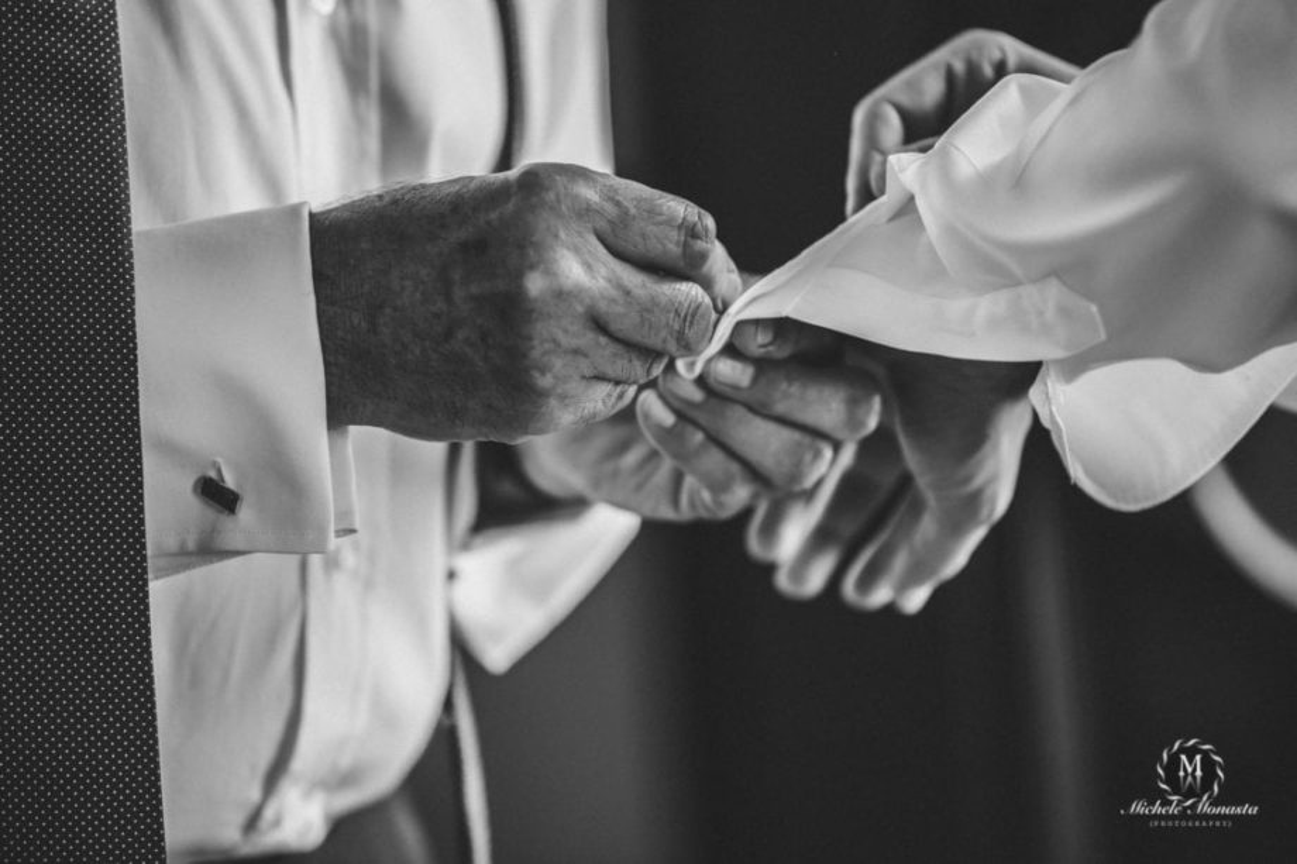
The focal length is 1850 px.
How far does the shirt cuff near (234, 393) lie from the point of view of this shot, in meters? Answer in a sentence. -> In camera coordinates, the shirt cuff near (234, 393) has a depth of 0.576m.
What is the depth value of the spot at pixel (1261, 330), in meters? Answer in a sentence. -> The spot at pixel (1261, 330) lies at roughly 0.553m from the camera.
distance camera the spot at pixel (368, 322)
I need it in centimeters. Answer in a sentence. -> From where the picture was taken, the spot at pixel (368, 322) is about 57.3cm away.
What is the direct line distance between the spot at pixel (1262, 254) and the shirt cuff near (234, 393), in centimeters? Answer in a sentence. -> The vector from the spot at pixel (1262, 254) to the shirt cuff near (234, 393) has a length of 31.3cm.
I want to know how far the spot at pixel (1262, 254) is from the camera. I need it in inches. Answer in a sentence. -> In camera coordinates, the spot at pixel (1262, 254) has a depth of 21.3in.
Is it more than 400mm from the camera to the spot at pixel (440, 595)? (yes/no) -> Yes.
